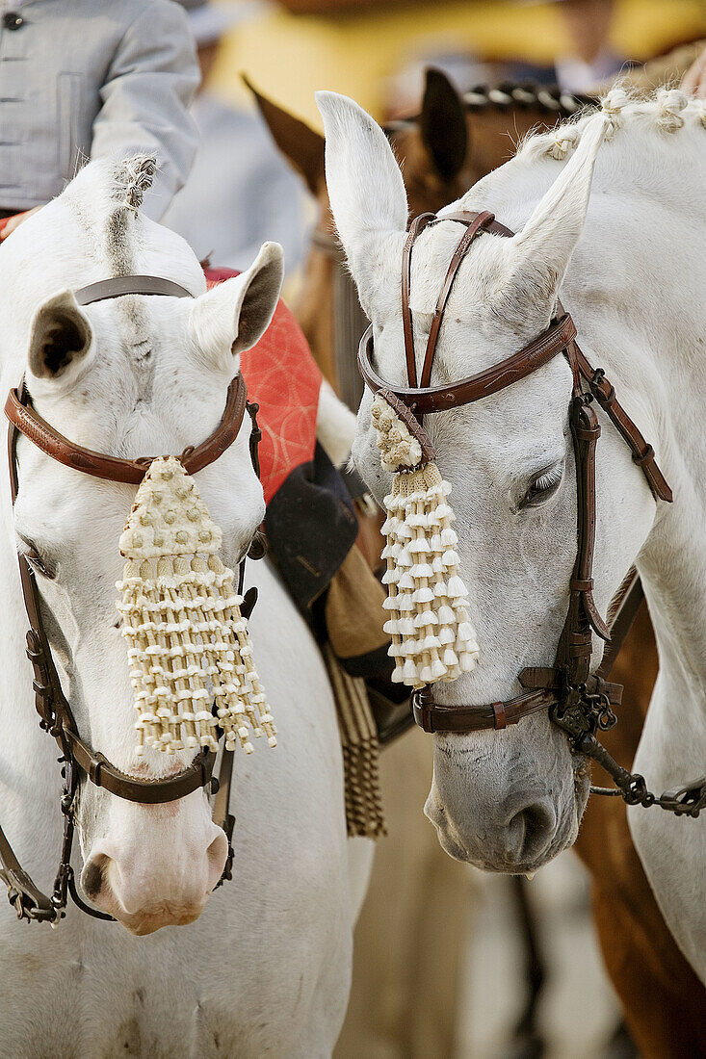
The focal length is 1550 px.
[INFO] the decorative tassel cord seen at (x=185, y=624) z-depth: 1.311 m
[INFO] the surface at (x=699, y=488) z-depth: 1.591 m
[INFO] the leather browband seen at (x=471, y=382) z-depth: 1.410 m
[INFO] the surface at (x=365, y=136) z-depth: 1.577 m
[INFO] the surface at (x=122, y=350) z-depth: 1.348 m
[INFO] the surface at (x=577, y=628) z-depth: 1.481 m
